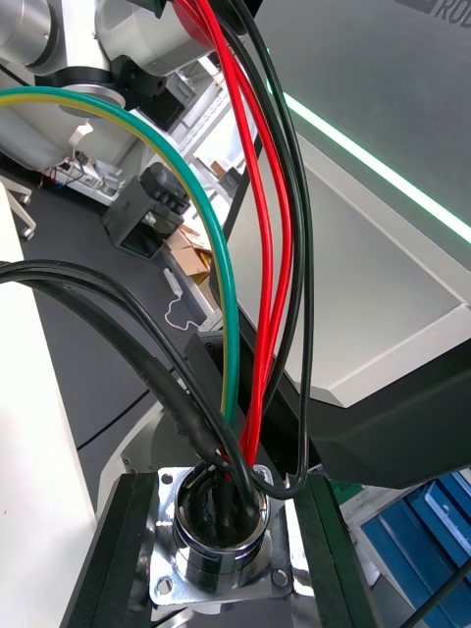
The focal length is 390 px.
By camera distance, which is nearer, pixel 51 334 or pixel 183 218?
pixel 51 334

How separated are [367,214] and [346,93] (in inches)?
2.12

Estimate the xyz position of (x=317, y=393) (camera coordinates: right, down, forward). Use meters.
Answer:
(0.040, 0.039, 0.182)

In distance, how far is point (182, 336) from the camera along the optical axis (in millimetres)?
2625

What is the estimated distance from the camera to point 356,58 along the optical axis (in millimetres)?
159

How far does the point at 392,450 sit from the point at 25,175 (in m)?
2.857

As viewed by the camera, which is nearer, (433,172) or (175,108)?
(433,172)

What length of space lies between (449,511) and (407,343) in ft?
5.606

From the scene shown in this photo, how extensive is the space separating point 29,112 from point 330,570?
236.5 centimetres

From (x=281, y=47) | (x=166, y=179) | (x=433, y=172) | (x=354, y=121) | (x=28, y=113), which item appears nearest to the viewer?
(x=433, y=172)

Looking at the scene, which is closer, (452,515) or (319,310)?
(319,310)

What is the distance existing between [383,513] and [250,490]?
188.3 cm

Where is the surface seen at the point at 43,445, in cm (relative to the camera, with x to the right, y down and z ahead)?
(-23.0, 16.4, 46.7)

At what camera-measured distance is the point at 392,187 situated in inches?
5.71

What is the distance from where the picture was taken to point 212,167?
3.261 metres

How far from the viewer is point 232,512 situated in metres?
0.093

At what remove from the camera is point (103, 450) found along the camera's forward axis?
149.4cm

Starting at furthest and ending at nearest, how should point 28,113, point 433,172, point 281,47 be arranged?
point 28,113, point 281,47, point 433,172

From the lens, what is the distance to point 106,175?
297.8 cm

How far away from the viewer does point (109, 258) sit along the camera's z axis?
105.12 inches

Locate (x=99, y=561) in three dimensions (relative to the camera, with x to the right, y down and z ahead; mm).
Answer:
(-28, 53, 81)

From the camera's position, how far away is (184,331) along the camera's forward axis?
271.0 centimetres

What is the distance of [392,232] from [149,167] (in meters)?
3.074
